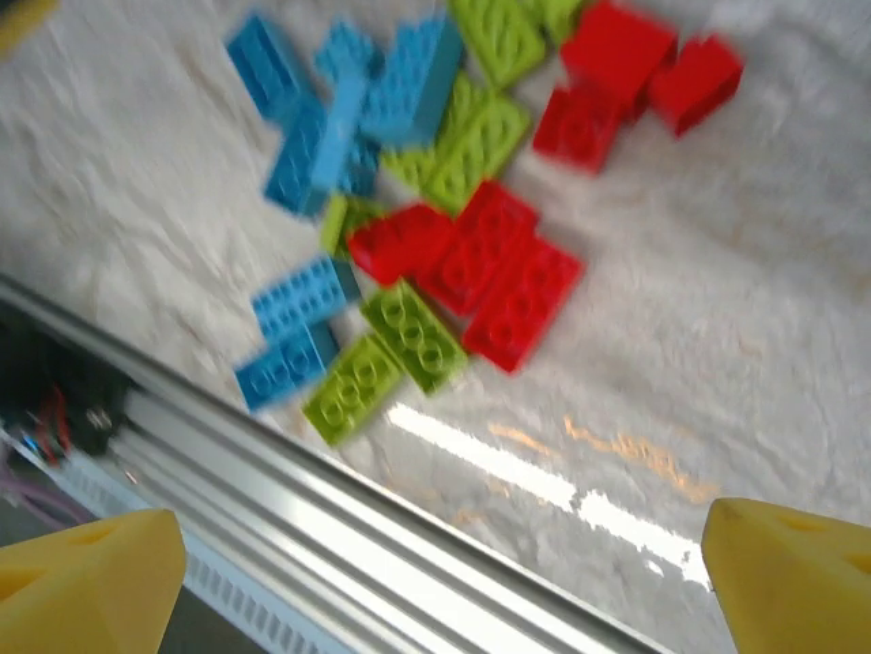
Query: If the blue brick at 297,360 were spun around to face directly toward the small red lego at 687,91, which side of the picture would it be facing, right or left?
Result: Right
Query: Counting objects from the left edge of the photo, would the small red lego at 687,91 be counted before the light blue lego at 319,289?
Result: No
